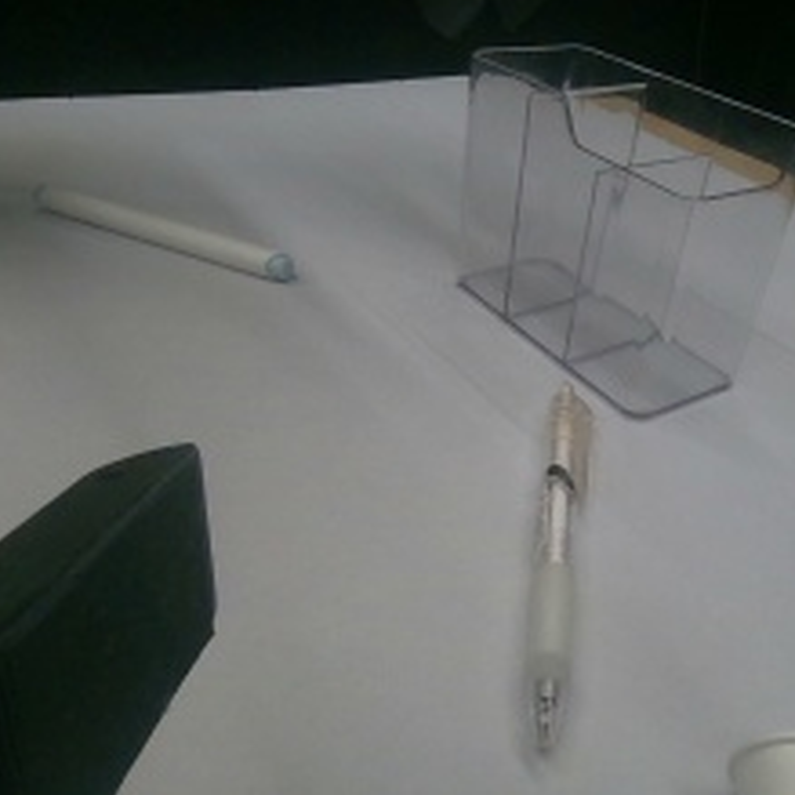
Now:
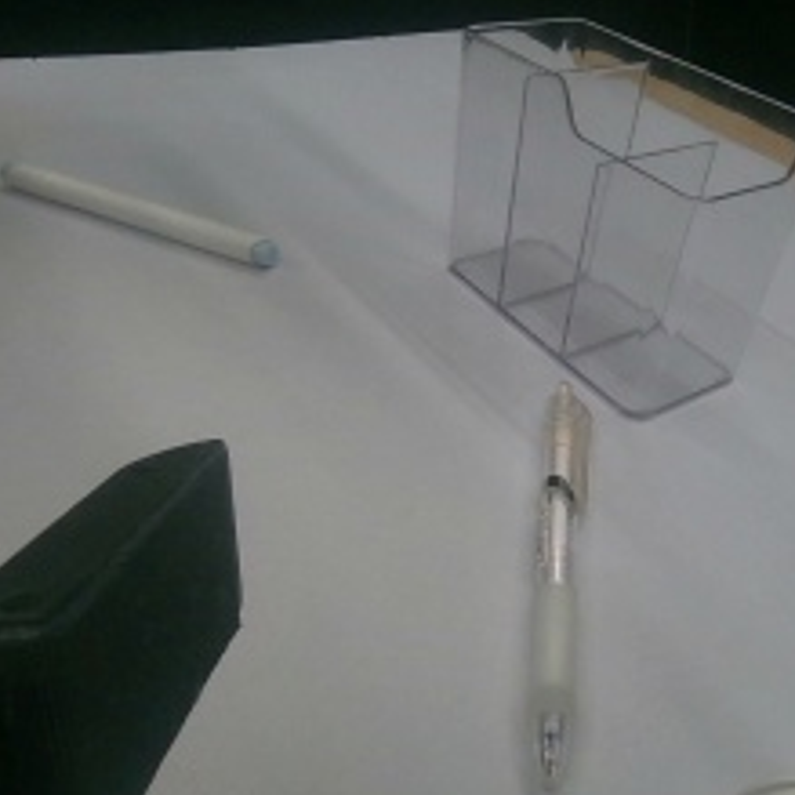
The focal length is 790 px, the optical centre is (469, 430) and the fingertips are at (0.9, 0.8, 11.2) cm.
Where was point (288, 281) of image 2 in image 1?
[303, 294]
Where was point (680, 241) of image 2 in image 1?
[675, 241]
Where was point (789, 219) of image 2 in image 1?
[781, 222]
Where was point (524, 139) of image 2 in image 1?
[527, 154]
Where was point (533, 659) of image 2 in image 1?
[531, 633]
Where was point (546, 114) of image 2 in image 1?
[547, 127]
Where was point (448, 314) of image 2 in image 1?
[455, 323]
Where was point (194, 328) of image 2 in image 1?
[210, 335]
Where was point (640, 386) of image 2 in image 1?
[641, 389]
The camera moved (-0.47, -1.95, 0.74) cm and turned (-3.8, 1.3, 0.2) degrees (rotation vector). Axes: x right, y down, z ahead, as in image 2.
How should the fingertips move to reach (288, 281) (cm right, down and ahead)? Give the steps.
Match in image 1: (303, 294)
Lens distortion: small
Corrected for the turn = (303, 294) rotated by (3.8, -1.3, -0.2) degrees = (281, 239)
Parallax in y = 239 - 281 = -42 px
Pixels from centre = 239 - 430 = -191 px
Depth = (focal length * move down - pixels from centre * move ahead) / parallax = (790 * (-1.95) - (-191) * 0.74) / (-42) = (-1540.5 - (-141.34)) / (-42) = -1399.16 / (-42) = 33.3 cm
Right of the camera = (x - centre x) * depth / focal length = (288 - 469) * 33.3 / 790 = -7.6 cm
Down from the camera = (y - centre y) * depth / focal length = (281 - 430) * 33.3 / 790 = -6.3 cm
From the fingertips = (right, down, depth) - fingertips = (-7.6, -6.3, 33.3) - (0.9, 0.8, 11.2) = (-8.5, -7.1, 22.1) cm
Is that point where the fingertips would close? no
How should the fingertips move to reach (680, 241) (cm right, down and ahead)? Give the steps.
Match in image 1: (675, 241)
Lens distortion: small
Corrected for the turn = (675, 241) rotated by (3.8, -1.3, -0.2) degrees = (659, 185)
Parallax in y = 185 - 241 = -56 px
Pixels from centre = 185 - 430 = -245 px
Depth = (focal length * move down - pixels from centre * move ahead) / parallax = (790 * (-1.95) - (-245) * 0.74) / (-56) = (-1540.5 - (-181.3)) / (-56) = -1359.2 / (-56) = 24.3 cm
Right of the camera = (x - centre x) * depth / focal length = (680 - 469) * 24.3 / 790 = 6.5 cm
Down from the camera = (y - centre y) * depth / focal length = (241 - 430) * 24.3 / 790 = -5.8 cm
From the fingertips = (right, down, depth) - fingertips = (6.5, -5.8, 24.3) - (0.9, 0.8, 11.2) = (5.6, -6.6, 13.1) cm
Is that point where the fingertips would close? no
